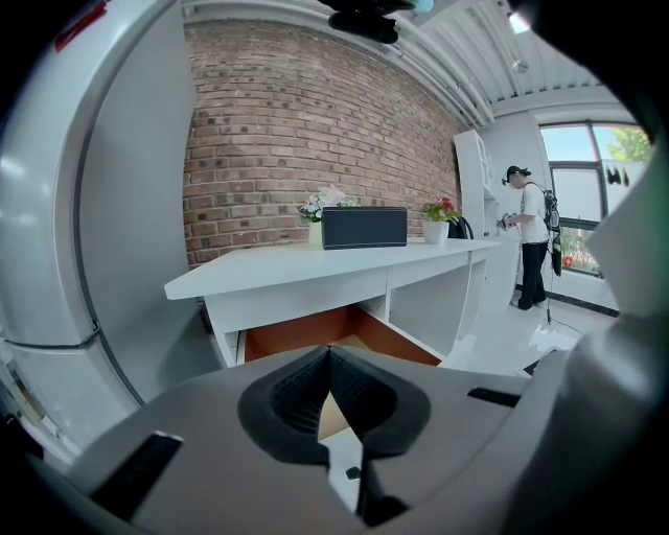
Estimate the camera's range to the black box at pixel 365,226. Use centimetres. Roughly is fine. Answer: 38 centimetres from the camera.
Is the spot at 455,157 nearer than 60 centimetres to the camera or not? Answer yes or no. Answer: No
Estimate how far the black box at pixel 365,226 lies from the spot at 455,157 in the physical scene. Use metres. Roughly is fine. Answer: Close to 2.28 metres.
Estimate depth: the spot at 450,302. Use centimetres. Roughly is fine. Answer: Roughly 72 centimetres.
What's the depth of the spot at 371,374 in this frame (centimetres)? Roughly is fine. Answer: Approximately 7 centimetres.
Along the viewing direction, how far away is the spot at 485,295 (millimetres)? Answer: The camera is 1406 millimetres from the spot at 485,295.
